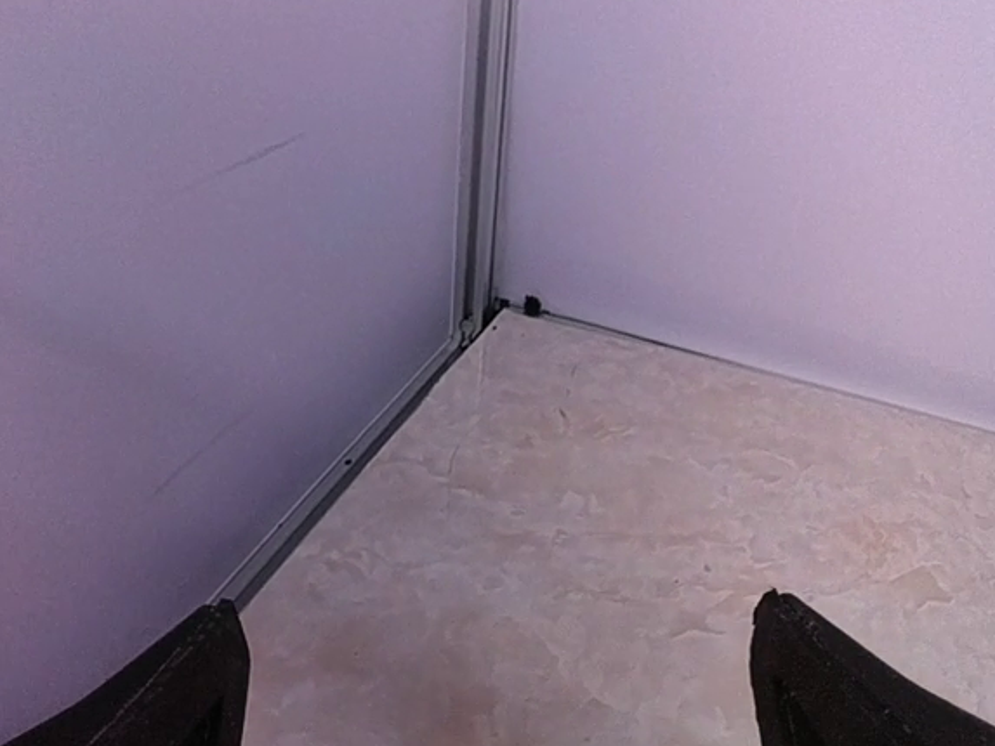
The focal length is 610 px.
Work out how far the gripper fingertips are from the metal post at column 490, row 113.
44 cm
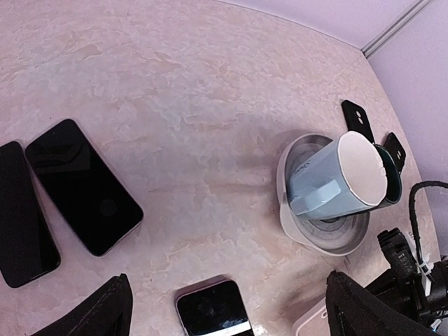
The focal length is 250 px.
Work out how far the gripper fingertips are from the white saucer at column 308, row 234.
24 cm
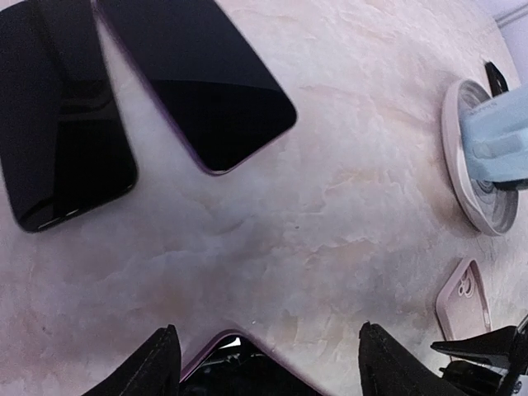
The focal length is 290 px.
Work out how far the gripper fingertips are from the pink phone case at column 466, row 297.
26 cm
